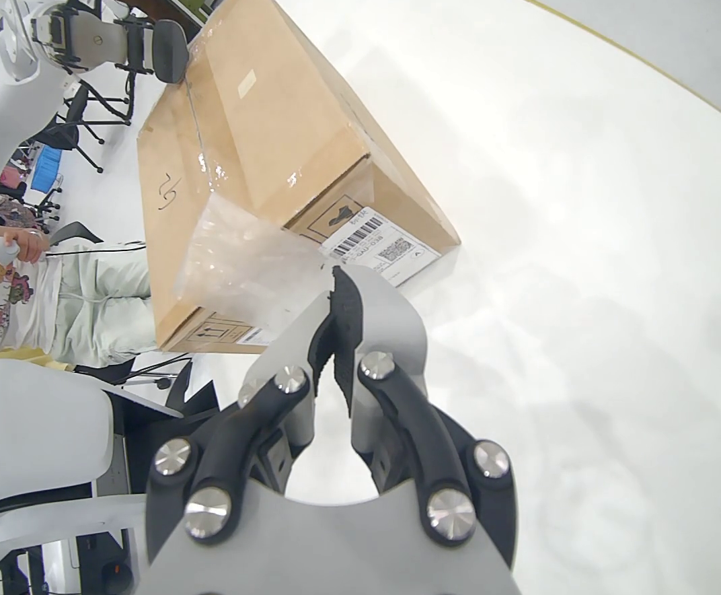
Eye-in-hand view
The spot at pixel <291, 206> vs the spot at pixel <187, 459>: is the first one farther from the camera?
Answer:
yes
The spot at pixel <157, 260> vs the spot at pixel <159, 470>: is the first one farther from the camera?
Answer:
yes
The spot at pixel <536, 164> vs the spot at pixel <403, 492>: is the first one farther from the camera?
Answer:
yes
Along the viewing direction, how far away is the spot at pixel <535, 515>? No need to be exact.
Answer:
23cm
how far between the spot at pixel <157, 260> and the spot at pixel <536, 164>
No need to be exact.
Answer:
34cm
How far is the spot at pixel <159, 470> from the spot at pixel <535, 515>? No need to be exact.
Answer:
27cm
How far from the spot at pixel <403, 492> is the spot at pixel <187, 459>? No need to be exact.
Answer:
5cm
